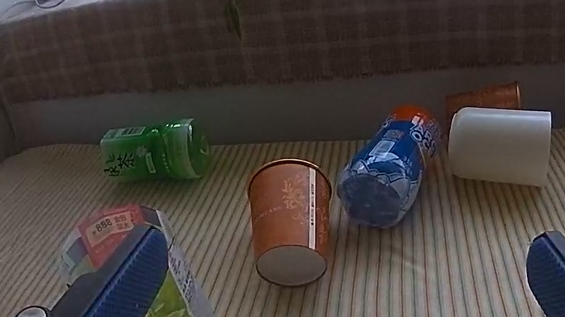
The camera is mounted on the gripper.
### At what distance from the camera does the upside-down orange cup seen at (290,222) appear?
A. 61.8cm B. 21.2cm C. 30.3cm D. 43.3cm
C. 30.3cm

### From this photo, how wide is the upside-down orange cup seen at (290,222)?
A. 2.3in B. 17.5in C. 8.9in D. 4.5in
A. 2.3in

